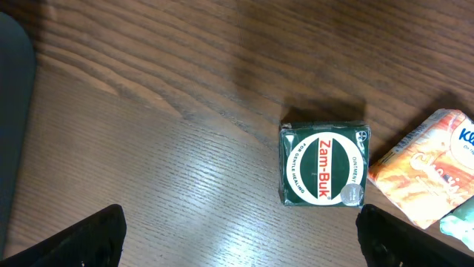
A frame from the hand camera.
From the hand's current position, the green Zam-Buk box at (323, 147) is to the right.
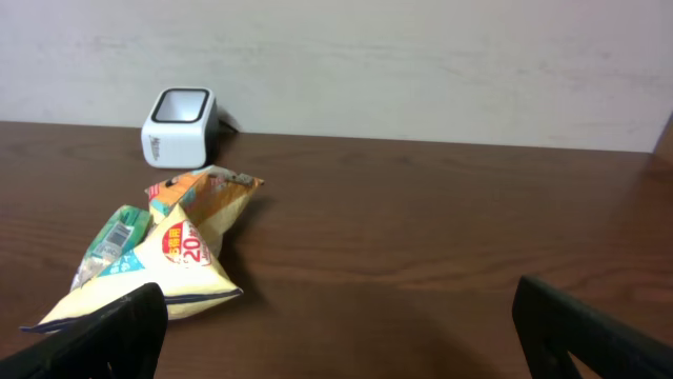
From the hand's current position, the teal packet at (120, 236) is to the left.
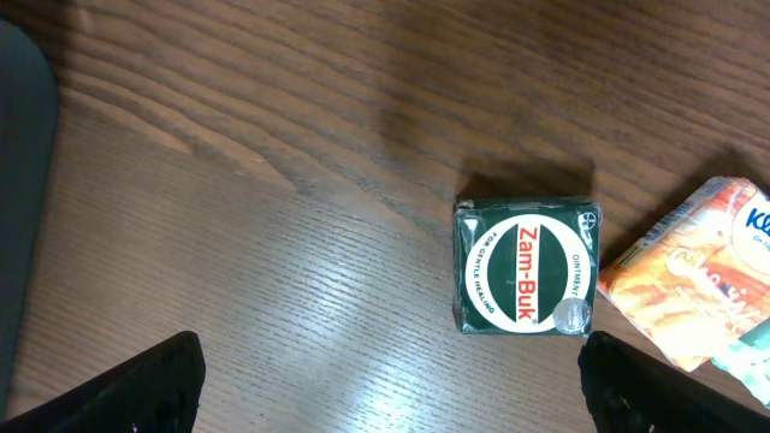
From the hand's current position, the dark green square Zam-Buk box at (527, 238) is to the right.
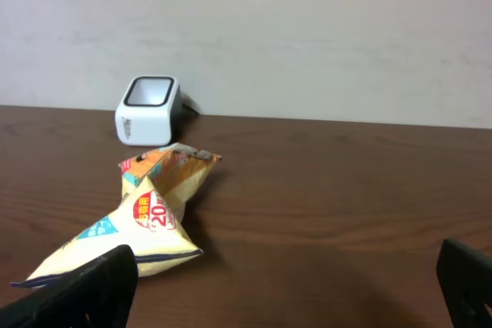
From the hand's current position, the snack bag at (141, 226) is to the left.
